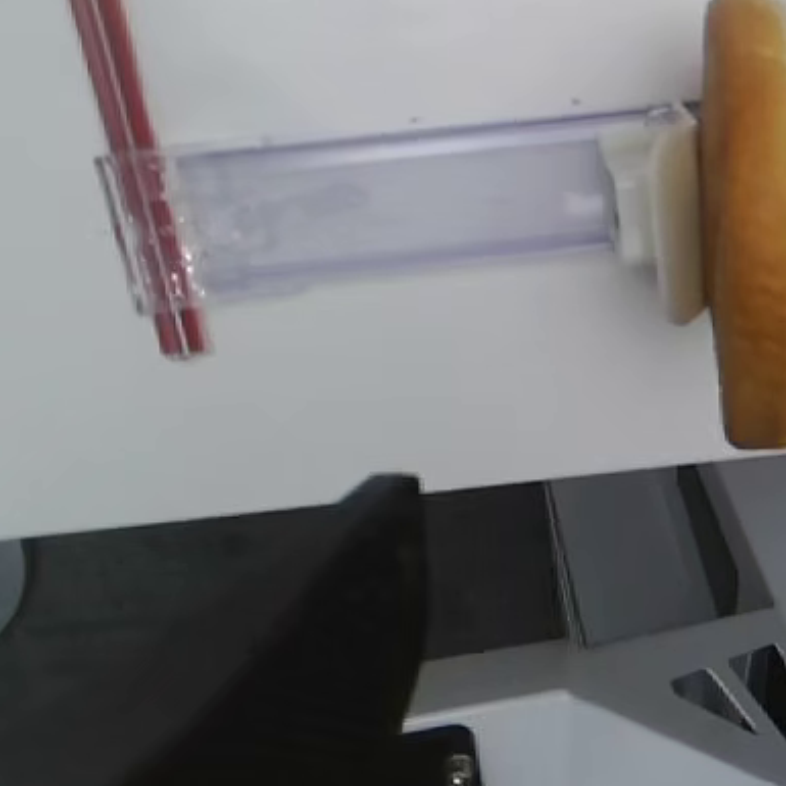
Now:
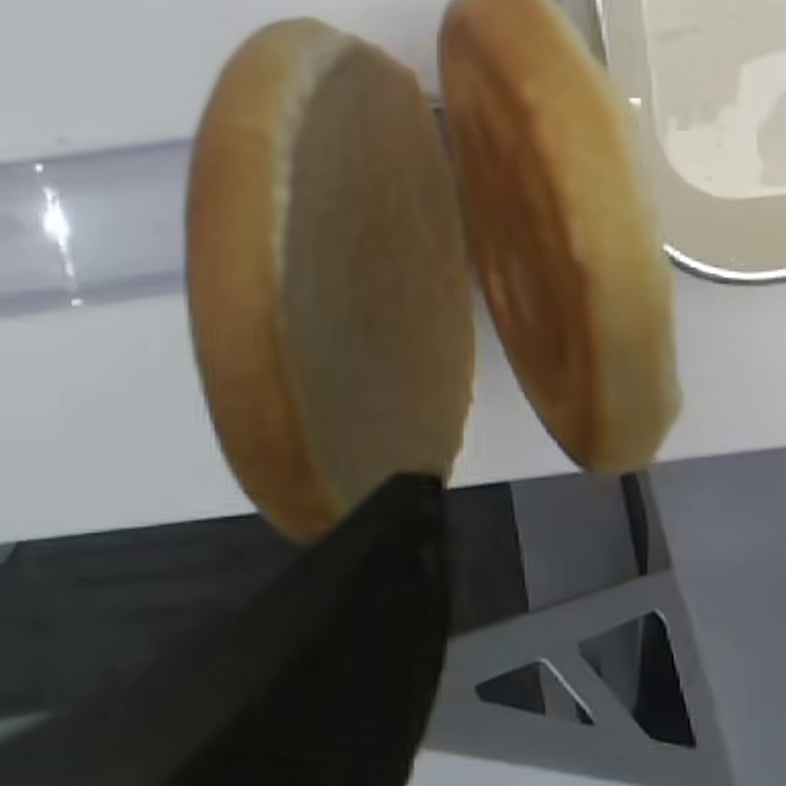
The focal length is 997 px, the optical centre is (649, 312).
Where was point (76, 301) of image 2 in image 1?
[400, 267]
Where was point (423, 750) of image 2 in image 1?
[648, 731]
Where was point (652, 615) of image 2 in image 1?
[770, 648]
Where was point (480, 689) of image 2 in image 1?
[673, 684]
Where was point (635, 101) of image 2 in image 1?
out of view
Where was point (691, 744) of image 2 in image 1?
out of view
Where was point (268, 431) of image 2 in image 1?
out of view
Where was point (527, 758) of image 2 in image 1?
[720, 755]
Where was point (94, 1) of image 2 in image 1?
out of view
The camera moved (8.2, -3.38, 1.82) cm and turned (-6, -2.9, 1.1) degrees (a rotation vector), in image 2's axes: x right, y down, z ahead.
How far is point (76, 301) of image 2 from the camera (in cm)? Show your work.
Same point in image 1: (400, 267)
Lens distortion: small
Without the rotation = (400, 267) rotated by (6, 2.9, -1.1) degrees = (449, 167)
Disparity in x = 449 - 76 = 373 px
Pixels from centre = 449 - 649 = -200 px
Depth = (focal length · move right - pixels from centre · move ahead) / disparity = (997 · 8.2 - (-200) · 1.82) / 373 = (8175.4 - (-364)) / 373 = 8539.4 / 373 = 22.9 cm
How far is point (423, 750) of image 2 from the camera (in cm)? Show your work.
Same point in image 1: (648, 731)
Lens distortion: small
Without the rotation = (648, 731) rotated by (6, 2.9, -1.1) degrees = (704, 613)
Disparity in x = 704 - 423 = 281 px
Pixels from centre = 704 - 649 = 55 px
Depth = (focal length · move right - pixels from centre · move ahead) / disparity = (997 · 8.2 - 55 · 1.82) / 281 = (8175.4 - 100.1) / 281 = 8075.3 / 281 = 28.7 cm
